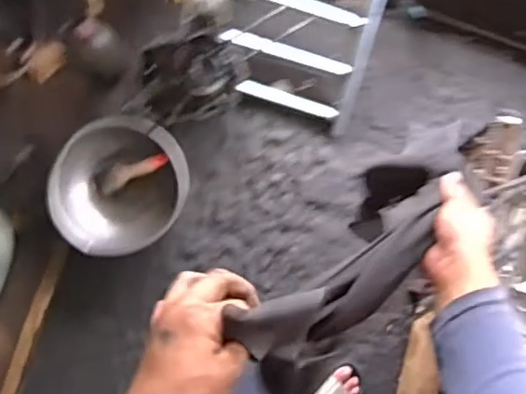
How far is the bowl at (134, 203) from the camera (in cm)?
133.9
